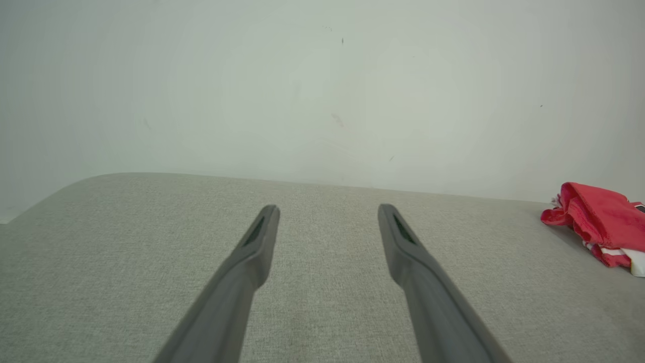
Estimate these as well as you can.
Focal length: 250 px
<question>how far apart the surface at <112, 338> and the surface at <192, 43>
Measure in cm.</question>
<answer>49.4 centimetres</answer>
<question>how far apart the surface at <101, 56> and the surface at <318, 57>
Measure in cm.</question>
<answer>42.5 centimetres</answer>
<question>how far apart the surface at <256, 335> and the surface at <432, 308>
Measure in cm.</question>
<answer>16.8 centimetres</answer>
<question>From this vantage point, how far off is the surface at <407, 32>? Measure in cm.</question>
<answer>51.4 centimetres</answer>
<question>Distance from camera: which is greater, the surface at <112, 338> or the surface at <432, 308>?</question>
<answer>the surface at <112, 338></answer>
